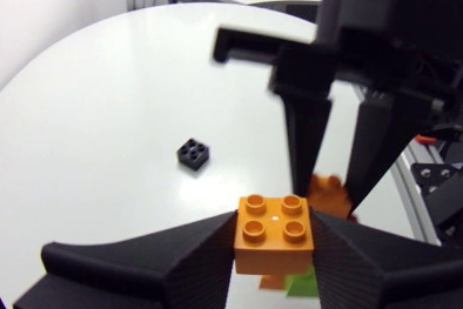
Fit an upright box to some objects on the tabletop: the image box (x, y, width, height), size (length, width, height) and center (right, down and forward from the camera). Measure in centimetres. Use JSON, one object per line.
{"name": "black toy brick", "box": [177, 139, 32, 31], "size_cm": [3.2, 3.1, 2.3], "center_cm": [-4.9, 0.3, 34.4]}

